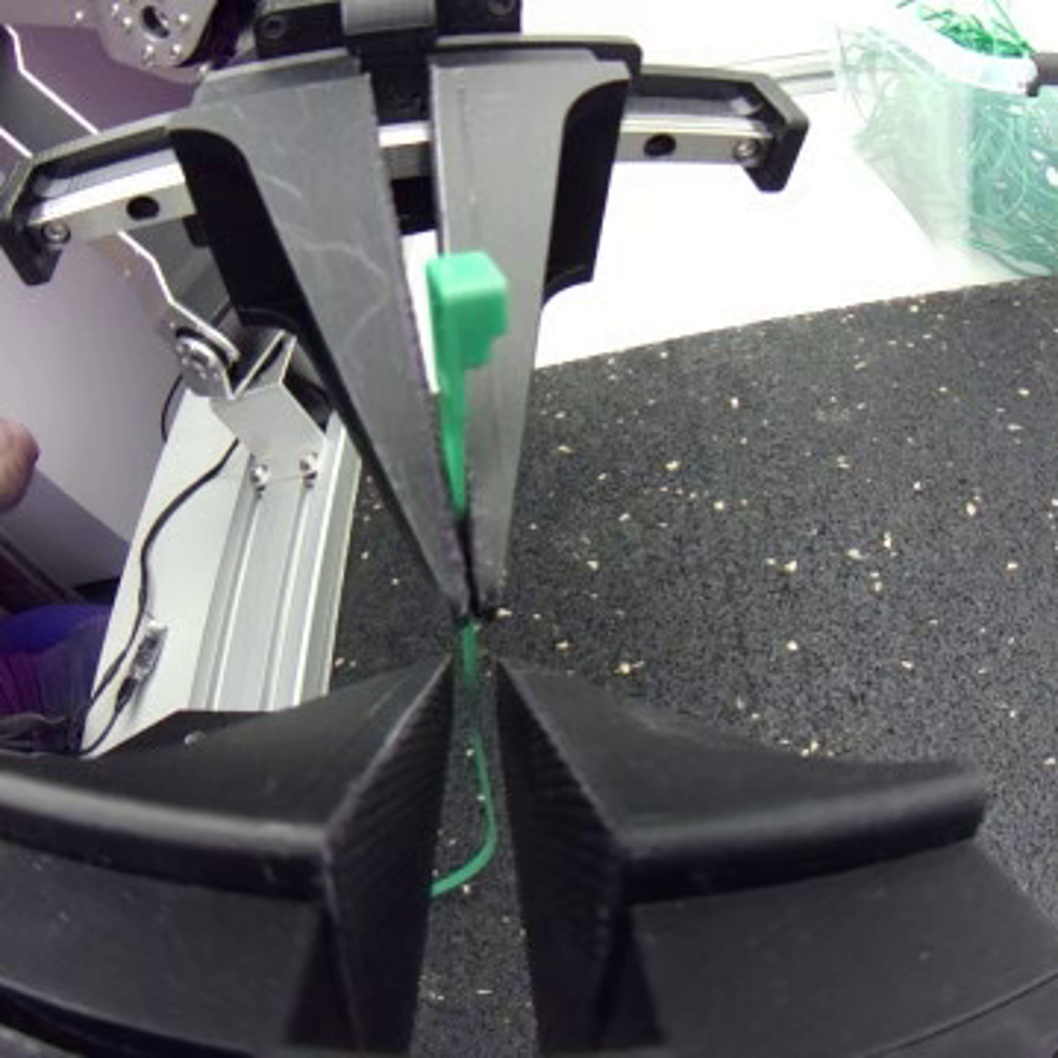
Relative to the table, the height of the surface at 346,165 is 10.1 inches.
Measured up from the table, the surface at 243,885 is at 9.8 inches.
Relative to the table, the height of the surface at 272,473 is 1.3 inches.
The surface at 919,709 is 0.0 inches above the table.
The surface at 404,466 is 9.4 inches above the table.
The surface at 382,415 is 9.5 inches above the table.
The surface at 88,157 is 10.8 inches above the table.
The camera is 11.3 inches above the table.
